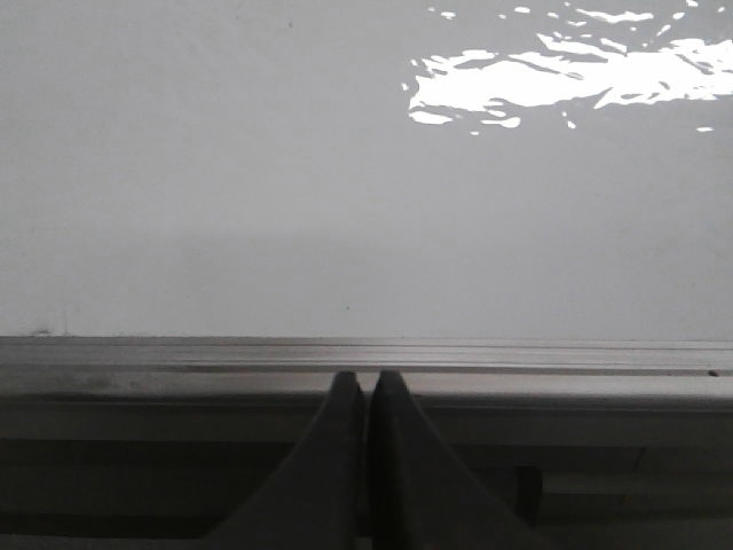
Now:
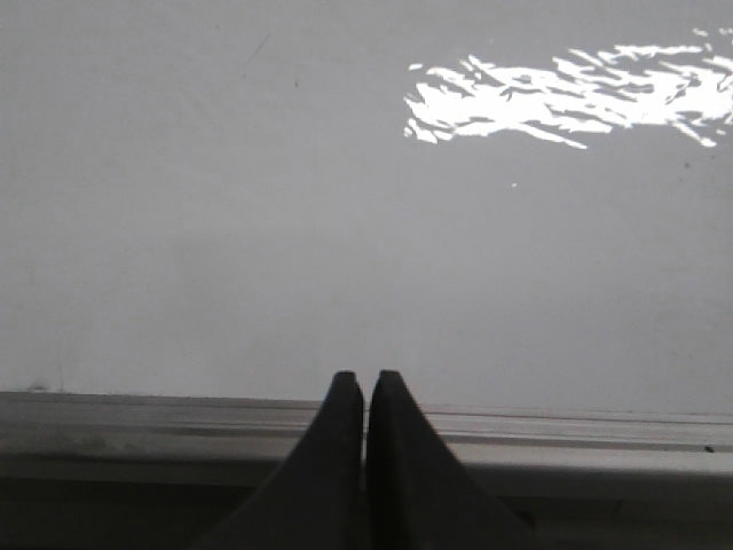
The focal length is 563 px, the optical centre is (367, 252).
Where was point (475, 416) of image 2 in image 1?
[477, 348]
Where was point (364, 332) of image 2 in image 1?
[365, 270]
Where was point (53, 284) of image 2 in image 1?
[54, 230]
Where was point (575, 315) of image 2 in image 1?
[576, 246]
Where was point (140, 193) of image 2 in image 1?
[137, 137]
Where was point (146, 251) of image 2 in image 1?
[145, 195]
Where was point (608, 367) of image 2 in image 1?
[610, 296]
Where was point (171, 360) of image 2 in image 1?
[173, 301]
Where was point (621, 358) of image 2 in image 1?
[622, 287]
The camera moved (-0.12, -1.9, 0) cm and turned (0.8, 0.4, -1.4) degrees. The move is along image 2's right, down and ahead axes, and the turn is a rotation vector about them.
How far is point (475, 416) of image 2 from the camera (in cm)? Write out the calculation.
In image 1: (477, 348)
Lens distortion: small
Corrected for the turn = (477, 348) rotated by (-0.8, -0.4, 1.4) degrees = (471, 359)
Disparity in y = 359 - 416 = -57 px
Pixels from centre = 359 - 252 = 107 px
Depth = (focal length * move down - pixels from centre * move ahead) / disparity = (563 * (-1.9) - 107 * 0) / (-57) = (-1069.7 - 0) / (-57) = -1069.7 / (-57) = 18.8 cm
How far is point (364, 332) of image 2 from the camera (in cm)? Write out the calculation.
In image 1: (365, 270)
Lens distortion: small
Corrected for the turn = (365, 270) rotated by (-0.8, -0.4, 1.4) degrees = (361, 278)
Disparity in y = 278 - 332 = -54 px
Pixels from centre = 278 - 252 = 26 px
Depth = (focal length * move down - pixels from centre * move ahead) / disparity = (563 * (-1.9) - 26 * 0) / (-54) = (-1069.7 - 0) / (-54) = -1069.7 / (-54) = 19.8 cm
